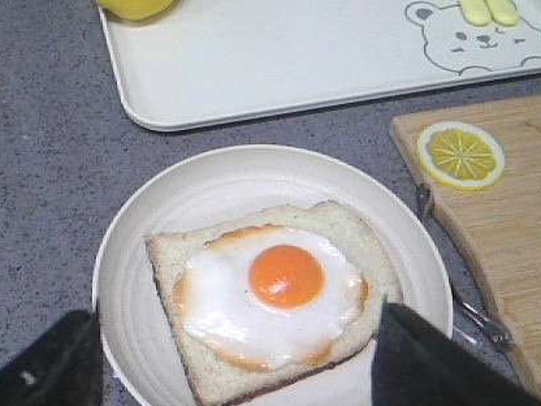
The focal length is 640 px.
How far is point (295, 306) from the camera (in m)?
0.345
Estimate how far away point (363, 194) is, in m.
0.400
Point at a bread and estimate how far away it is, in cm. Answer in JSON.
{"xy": [221, 384], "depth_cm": 32.5}
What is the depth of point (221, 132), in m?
0.456
